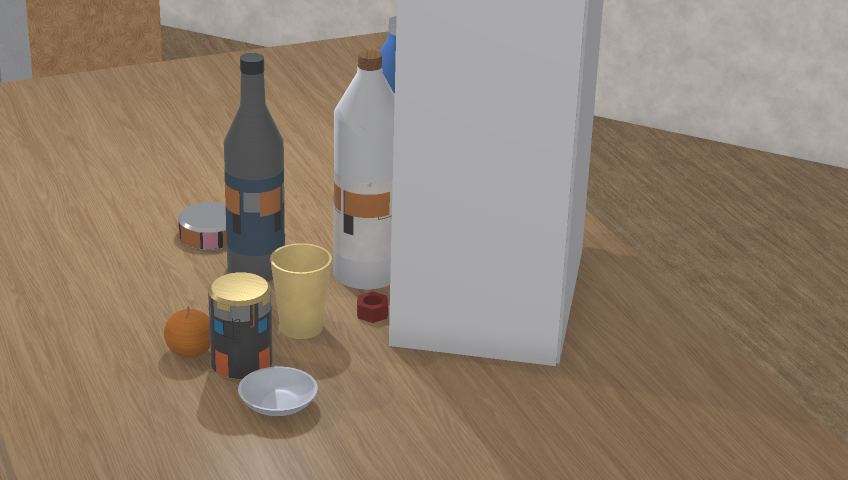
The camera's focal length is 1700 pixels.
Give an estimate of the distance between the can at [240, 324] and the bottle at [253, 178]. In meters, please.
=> about 0.25m
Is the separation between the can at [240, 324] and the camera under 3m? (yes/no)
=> yes
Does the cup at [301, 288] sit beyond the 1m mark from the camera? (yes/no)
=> yes
